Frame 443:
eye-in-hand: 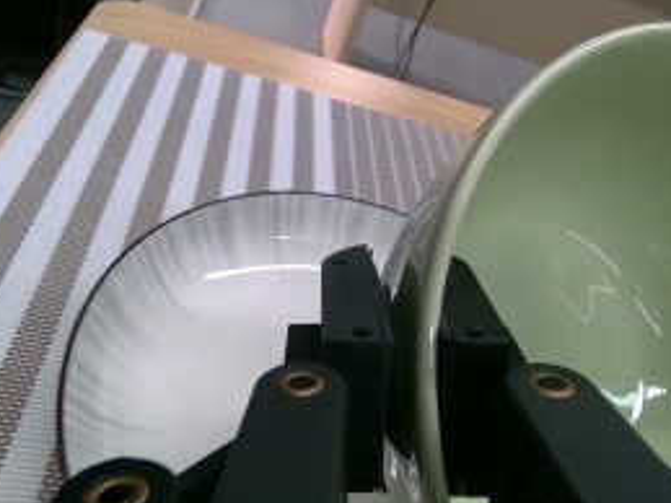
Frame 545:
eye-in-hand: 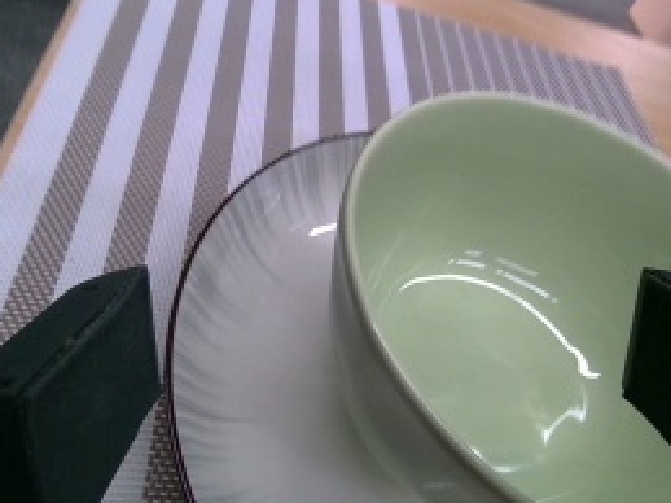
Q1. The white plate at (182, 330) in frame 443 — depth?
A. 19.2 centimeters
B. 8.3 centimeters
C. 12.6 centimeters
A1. A

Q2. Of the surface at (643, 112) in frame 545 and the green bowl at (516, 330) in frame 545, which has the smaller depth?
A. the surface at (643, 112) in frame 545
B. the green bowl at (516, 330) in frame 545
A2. B

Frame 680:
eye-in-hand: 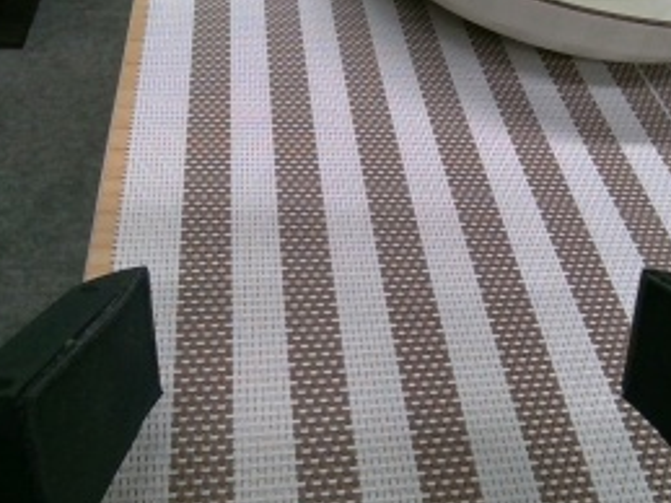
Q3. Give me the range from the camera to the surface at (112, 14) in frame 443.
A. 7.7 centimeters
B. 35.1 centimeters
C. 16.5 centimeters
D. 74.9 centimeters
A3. B

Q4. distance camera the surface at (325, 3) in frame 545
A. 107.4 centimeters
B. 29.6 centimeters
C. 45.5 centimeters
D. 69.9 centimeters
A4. B

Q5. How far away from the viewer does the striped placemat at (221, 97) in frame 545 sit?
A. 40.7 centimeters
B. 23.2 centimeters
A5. B

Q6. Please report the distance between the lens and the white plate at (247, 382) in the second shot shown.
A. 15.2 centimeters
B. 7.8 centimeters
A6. A

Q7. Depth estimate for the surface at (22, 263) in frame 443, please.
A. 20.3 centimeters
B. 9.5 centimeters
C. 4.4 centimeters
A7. A

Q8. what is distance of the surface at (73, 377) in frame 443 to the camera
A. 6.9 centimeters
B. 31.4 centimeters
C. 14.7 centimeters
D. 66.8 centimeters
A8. C

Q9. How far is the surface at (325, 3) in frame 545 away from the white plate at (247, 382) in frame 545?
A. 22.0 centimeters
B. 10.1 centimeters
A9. A

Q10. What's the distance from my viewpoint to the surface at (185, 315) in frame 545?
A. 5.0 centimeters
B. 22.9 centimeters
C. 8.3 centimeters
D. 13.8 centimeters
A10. D

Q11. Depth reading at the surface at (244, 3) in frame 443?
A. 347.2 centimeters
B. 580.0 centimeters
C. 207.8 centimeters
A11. C

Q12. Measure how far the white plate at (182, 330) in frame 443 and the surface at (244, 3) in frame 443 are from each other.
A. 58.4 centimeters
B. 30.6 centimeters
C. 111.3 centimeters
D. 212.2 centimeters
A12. D

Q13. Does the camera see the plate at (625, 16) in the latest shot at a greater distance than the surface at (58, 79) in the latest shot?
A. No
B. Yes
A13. A

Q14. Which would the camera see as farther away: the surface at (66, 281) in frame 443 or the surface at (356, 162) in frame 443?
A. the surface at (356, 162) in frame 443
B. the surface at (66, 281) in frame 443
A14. A

